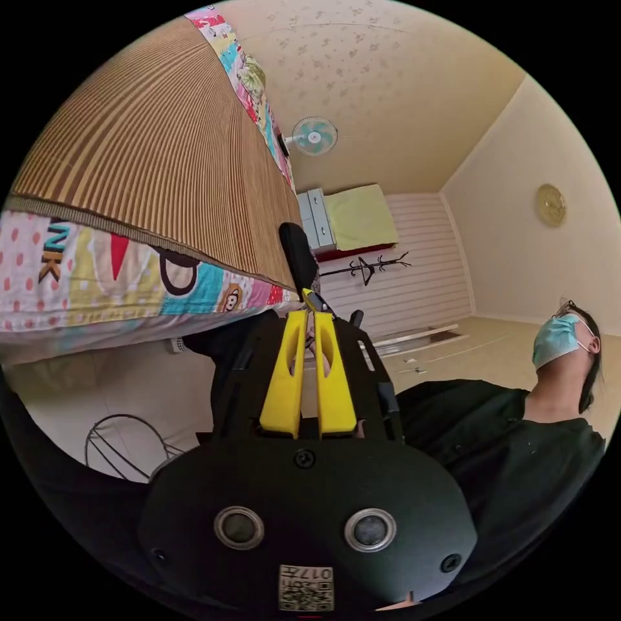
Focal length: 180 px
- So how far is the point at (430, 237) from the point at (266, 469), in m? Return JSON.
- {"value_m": 3.45}
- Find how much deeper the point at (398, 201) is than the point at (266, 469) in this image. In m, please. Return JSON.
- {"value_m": 2.50}
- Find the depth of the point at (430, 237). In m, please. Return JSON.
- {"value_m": 2.53}
